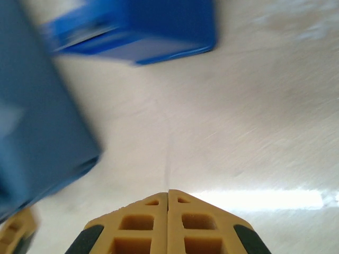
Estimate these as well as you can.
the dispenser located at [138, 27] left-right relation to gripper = left
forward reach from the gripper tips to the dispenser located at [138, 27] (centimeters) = 1
